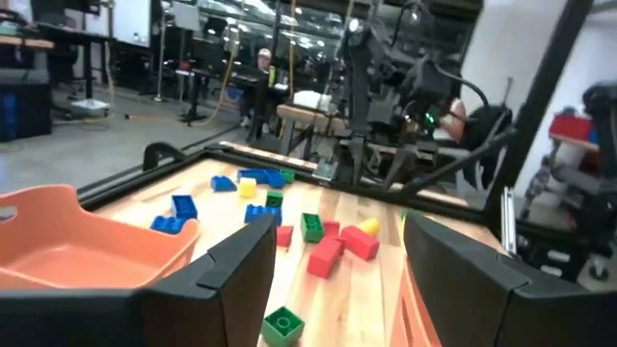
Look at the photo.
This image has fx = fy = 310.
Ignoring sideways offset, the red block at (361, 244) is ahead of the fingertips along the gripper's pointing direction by 33.9 centimetres.
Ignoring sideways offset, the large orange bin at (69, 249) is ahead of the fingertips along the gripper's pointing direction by 22.7 centimetres.
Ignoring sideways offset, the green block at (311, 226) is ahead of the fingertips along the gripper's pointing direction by 37.6 centimetres.
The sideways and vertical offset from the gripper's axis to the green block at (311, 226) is 1.1 centimetres left and 20.6 centimetres down.
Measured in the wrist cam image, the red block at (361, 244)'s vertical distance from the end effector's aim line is 21.9 centimetres down.
